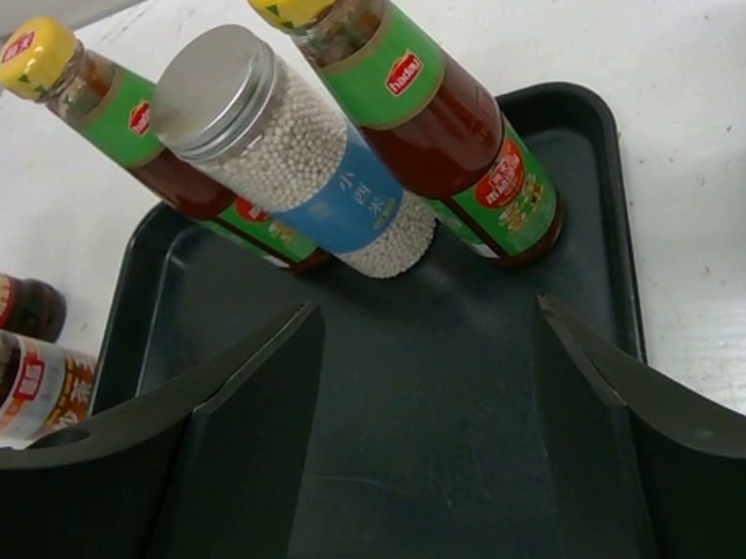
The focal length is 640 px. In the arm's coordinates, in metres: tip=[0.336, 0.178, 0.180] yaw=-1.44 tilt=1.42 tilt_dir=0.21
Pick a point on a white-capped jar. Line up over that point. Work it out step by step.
White-capped jar: at (233, 111)
Where the gripper would land: (612, 441)
Gap right in the image ≈ -0.087 m
Gap up in the image ≈ 0.102 m
Image right, in the arm's axes = (cos(yaw), sin(yaw)) = (cos(-1.44), sin(-1.44)) = (0.130, -0.991)
Image up, in the arm's axes = (-sin(yaw), cos(yaw)) = (0.991, 0.130)
Move = gap right × image right + gap up × image up = -0.087 × (0.130, -0.991) + 0.102 × (0.991, 0.130) = (0.090, 0.099) m
Goal = tip + move = (0.336, 0.178) + (0.090, 0.099) = (0.426, 0.277) m
Distance to move = √(0.090² + 0.099²) = 0.134 m
Lined up already (within 0.02 m)? 0.134 ≥ 0.02, so no
